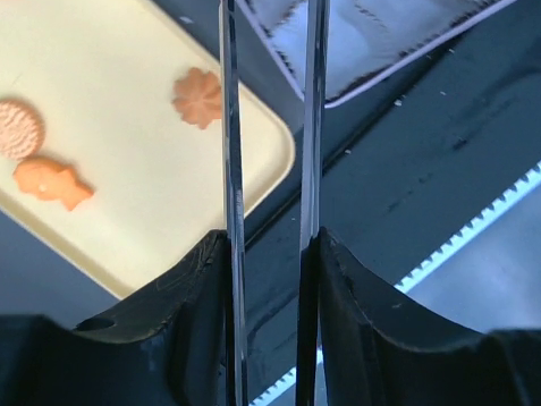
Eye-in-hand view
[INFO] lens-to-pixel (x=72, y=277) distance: 415 mm
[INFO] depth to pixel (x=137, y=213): 383 mm
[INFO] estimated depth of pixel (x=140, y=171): 368 mm
